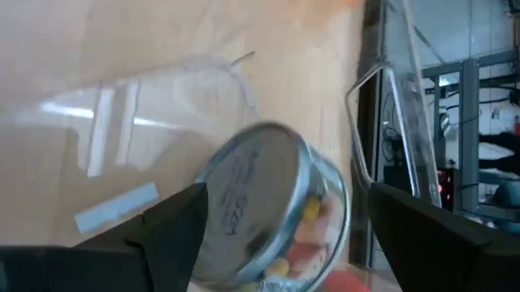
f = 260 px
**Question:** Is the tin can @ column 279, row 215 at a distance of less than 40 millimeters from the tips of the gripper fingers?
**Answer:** yep

